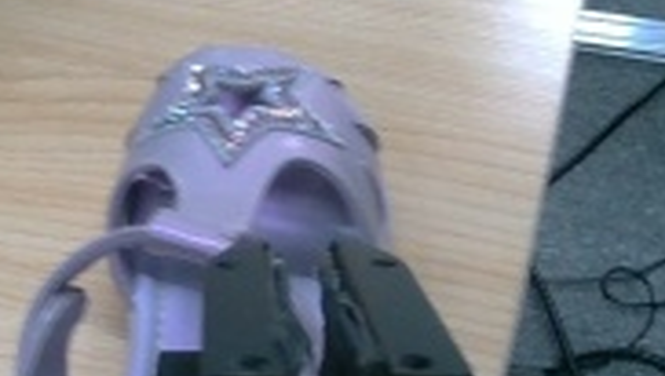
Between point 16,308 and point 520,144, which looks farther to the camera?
point 520,144

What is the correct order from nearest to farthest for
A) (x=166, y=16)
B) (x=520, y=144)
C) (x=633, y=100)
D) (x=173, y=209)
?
(x=173, y=209) < (x=520, y=144) < (x=166, y=16) < (x=633, y=100)

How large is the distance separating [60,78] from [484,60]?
0.149 metres

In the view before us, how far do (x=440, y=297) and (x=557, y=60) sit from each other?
0.108 m

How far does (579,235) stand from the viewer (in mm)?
1036

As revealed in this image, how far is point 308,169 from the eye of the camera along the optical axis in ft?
0.601

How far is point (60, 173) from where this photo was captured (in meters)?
0.248

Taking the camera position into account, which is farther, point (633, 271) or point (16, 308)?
point (633, 271)

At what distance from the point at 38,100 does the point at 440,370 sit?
0.763ft

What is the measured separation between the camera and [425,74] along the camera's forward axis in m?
0.278

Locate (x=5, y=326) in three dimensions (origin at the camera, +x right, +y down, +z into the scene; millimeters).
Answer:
(-90, 38, 207)

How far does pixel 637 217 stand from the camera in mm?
1051

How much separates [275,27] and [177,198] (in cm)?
14.3

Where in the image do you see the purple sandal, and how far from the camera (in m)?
(228, 209), 0.167 m

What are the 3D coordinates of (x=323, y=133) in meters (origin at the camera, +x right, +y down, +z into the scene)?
(-0.003, -0.013, 0.192)

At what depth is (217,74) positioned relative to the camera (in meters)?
0.205

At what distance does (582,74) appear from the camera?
4.081 feet

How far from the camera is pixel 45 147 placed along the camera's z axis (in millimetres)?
257
